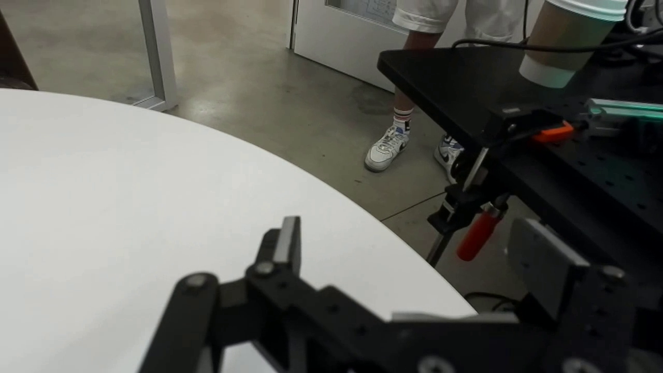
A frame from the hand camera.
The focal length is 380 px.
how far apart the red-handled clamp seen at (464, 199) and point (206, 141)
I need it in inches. 9.8 inches
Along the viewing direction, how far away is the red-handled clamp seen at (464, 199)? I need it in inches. 13.4 inches
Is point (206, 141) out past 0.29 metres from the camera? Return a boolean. true
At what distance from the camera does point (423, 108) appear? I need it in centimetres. 39.9 centimetres
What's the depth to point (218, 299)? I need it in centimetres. 10.1 centimetres
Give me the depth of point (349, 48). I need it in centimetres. 220.1 centimetres
